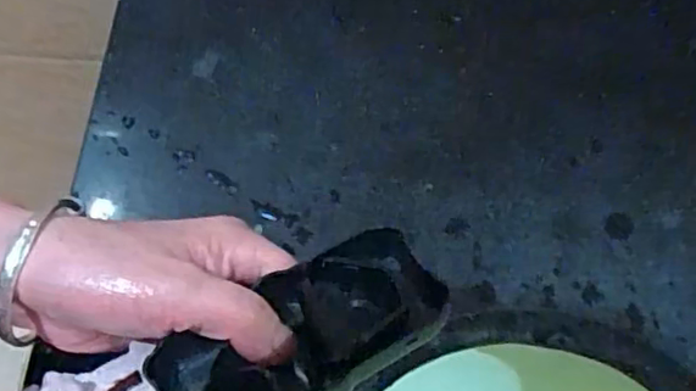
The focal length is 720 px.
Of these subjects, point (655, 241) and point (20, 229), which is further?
point (655, 241)

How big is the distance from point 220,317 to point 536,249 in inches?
8.60

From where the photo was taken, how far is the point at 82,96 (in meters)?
0.796

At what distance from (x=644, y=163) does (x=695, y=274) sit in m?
0.075

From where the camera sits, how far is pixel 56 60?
75.1 cm

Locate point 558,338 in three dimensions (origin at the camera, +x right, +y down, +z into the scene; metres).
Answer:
(0.118, 0.080, 0.395)

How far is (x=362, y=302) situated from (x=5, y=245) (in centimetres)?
13.4

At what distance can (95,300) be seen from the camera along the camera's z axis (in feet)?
0.840

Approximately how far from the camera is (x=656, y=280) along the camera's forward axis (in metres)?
0.402

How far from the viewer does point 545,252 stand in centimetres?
41.0

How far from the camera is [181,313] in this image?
256 mm

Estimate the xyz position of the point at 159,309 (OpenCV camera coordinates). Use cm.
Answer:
(-6.7, 4.1, 25.5)

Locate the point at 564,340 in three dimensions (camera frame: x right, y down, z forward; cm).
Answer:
(12.1, 8.1, 39.4)

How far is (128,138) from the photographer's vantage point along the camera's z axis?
0.438 metres

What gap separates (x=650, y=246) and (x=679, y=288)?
28mm

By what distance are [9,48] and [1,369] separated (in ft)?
2.076

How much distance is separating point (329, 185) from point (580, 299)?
0.518ft

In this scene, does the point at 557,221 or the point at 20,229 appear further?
the point at 557,221

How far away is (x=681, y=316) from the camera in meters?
0.391

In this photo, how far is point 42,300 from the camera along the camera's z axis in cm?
26.1

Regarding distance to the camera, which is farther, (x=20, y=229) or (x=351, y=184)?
(x=351, y=184)
